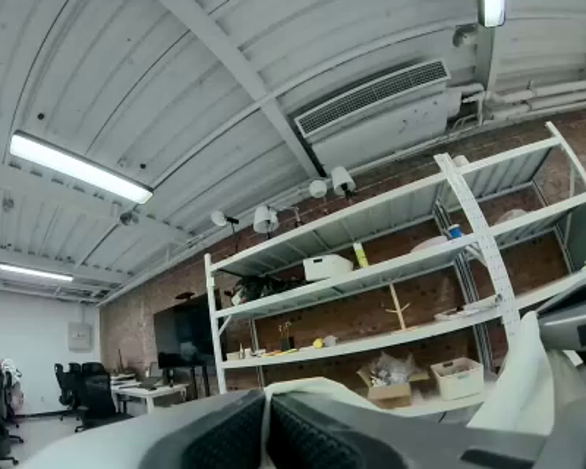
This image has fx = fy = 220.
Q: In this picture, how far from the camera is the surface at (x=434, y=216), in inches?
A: 69 in.
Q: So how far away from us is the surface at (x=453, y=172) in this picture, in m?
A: 1.26 m.
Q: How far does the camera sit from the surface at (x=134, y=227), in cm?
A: 229 cm.
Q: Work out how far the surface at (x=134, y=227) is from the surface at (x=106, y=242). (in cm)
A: 87 cm.
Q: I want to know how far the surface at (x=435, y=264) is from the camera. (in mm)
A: 1551 mm.
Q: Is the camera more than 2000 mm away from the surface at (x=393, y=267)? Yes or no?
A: No.
